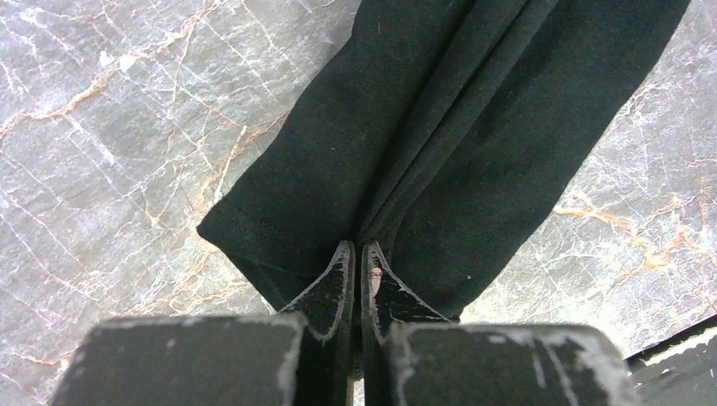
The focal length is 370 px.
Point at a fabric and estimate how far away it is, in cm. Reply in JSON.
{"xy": [449, 118], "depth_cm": 15.6}
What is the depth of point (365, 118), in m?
0.151
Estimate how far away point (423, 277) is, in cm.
16.3
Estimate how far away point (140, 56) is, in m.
0.138
